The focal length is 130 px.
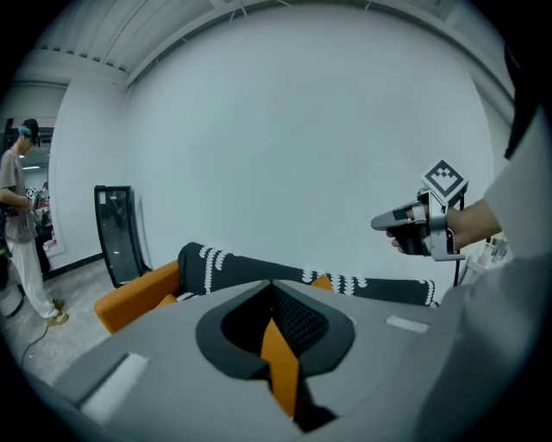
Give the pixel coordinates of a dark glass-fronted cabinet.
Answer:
(116,229)

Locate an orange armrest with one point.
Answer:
(139, 298)

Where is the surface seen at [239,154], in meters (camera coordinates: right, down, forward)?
(-0.179, -0.334, 0.608)

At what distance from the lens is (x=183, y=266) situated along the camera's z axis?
695 millimetres

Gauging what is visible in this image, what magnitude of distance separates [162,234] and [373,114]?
157.2 cm

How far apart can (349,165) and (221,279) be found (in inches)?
33.51

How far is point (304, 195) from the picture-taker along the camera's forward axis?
1.860ft

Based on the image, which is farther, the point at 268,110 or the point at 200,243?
the point at 200,243

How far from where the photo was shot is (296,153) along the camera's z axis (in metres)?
0.54

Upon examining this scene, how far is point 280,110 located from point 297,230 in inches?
23.25

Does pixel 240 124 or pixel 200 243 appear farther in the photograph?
pixel 200 243

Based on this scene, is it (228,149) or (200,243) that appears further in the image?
(200,243)

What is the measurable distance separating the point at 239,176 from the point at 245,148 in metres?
0.15

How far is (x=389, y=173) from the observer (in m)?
0.45

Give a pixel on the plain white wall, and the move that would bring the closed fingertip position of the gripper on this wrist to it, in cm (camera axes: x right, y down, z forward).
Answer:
(302,130), offset (11.8, -46.2, 40.6)

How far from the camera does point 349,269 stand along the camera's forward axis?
0.56 meters

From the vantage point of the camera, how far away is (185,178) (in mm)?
721

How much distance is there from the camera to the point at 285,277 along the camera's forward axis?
1.925 feet

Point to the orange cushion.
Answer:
(282, 381)

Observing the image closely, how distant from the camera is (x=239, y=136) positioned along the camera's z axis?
1.940 feet

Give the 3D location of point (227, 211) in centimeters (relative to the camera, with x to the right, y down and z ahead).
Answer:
(-25.5, -5.3, 67.9)

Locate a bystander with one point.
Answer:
(17,234)
